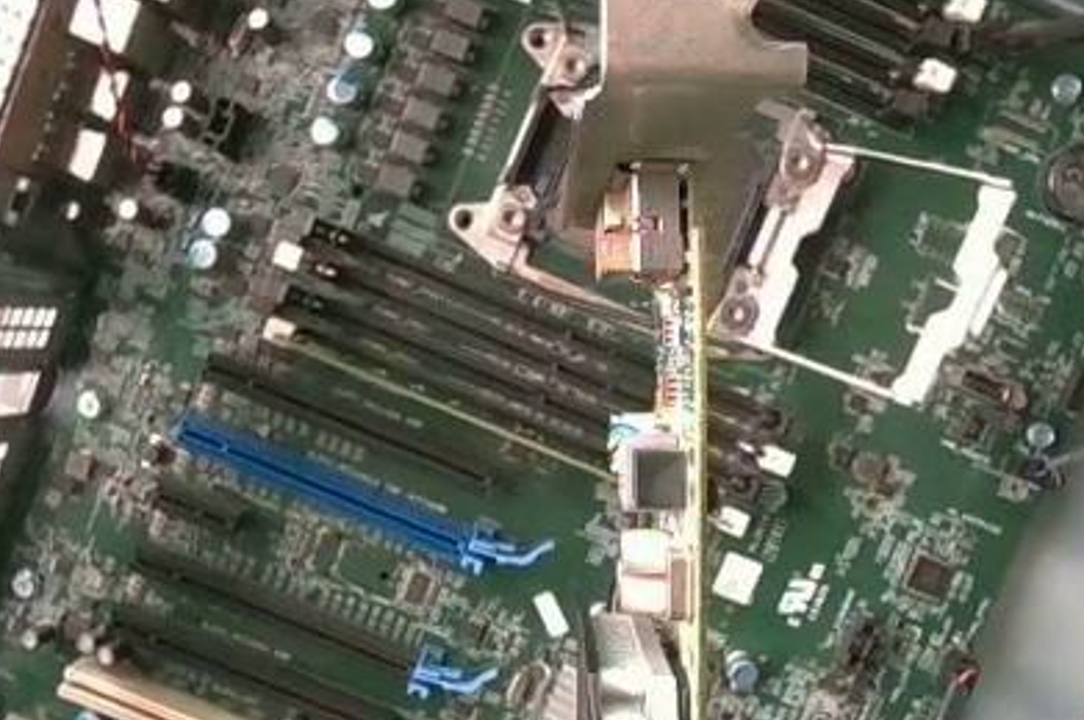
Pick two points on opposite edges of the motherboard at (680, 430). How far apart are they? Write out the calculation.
True size ≈ 28.3 cm
Endpoints: (110, 213), (1012, 556)
Apparent size = √((1012 - 110)² + (556 - 213)²) = 965 px
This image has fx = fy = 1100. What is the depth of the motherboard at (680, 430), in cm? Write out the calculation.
Depth = focal length × true size / apparent size = 1100 × 28.3 / 965 = 32.3 cm
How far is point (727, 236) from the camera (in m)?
0.32
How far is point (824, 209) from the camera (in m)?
0.31
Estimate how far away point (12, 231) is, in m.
0.30
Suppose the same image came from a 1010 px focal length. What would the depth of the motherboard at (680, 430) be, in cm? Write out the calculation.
Depth = focal length × true size / apparent size = 1010 × 28.3 / 965 = 29.6 cm
